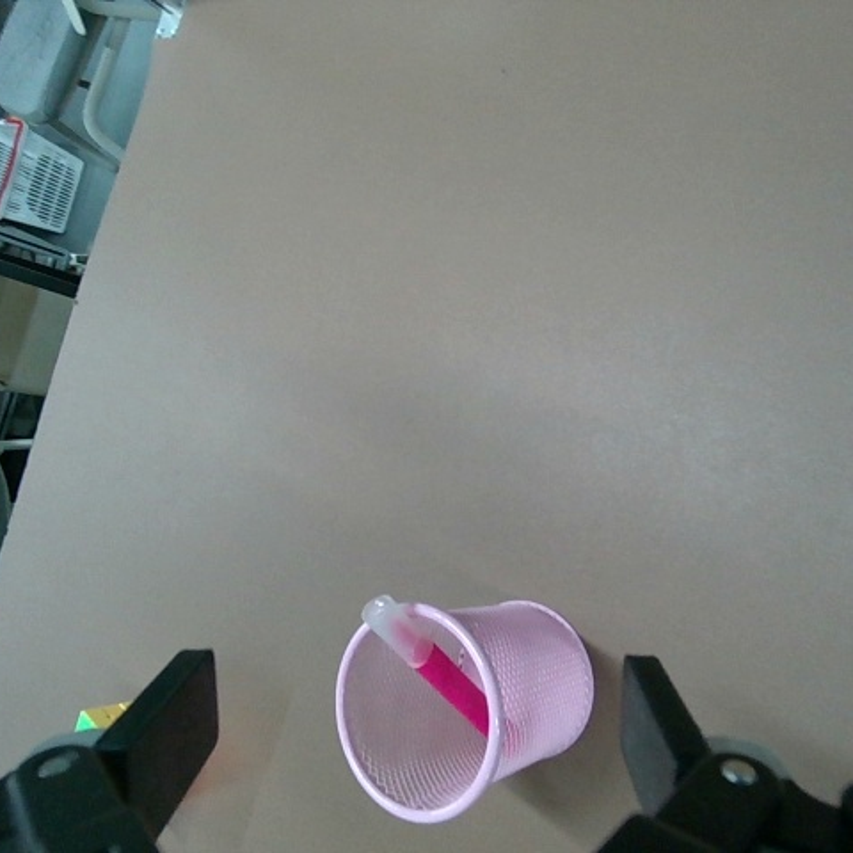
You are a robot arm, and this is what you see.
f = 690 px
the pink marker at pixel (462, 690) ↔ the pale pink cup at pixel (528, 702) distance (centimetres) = 4.2
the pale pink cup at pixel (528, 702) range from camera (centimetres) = 30.7
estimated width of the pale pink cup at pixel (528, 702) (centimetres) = 8.4
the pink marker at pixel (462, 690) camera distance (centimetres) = 33.7
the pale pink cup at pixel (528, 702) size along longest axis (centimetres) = 12.8
